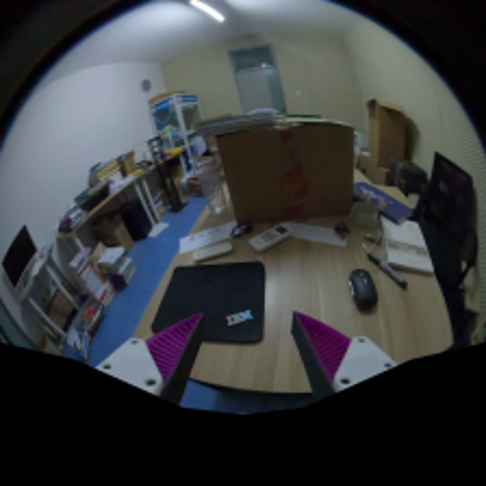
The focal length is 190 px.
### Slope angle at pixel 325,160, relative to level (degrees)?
89

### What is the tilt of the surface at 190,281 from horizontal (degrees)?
3

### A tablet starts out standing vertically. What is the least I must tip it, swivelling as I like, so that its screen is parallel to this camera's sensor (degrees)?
38

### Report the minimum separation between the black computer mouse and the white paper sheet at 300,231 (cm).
12

